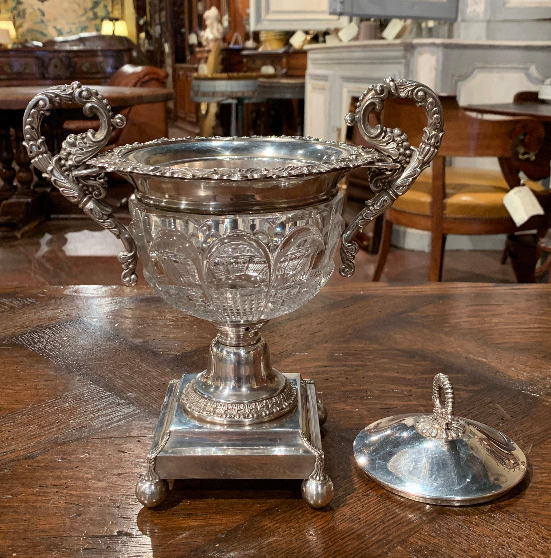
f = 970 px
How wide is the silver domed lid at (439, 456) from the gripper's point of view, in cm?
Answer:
11.7
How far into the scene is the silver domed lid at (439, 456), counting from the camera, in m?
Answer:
0.651
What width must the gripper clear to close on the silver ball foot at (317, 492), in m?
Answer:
0.021
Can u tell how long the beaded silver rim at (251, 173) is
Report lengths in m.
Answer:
0.191
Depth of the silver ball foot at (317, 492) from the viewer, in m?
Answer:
0.623
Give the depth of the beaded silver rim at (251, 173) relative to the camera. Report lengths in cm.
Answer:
58.4
